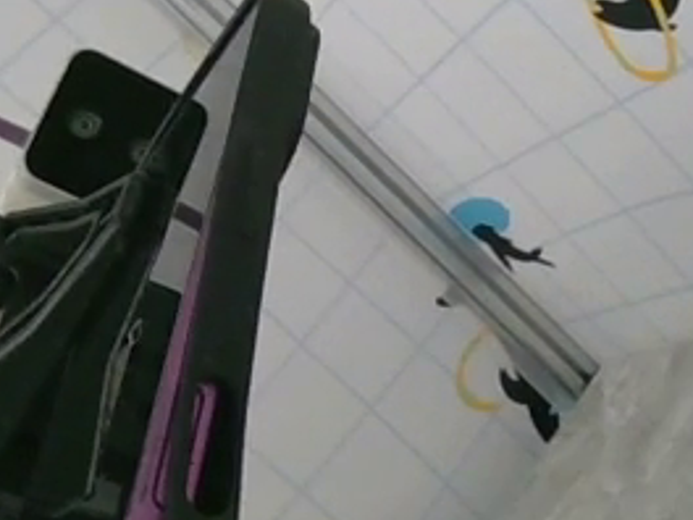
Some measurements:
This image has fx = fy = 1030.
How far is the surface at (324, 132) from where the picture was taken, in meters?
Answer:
0.869 m
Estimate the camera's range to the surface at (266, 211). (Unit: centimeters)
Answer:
15.1 cm
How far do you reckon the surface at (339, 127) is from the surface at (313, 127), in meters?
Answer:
0.024 m
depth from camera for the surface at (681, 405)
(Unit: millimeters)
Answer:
710 mm
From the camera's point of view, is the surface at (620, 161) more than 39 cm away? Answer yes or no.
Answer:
Yes
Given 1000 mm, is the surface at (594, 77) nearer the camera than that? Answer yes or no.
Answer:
Yes
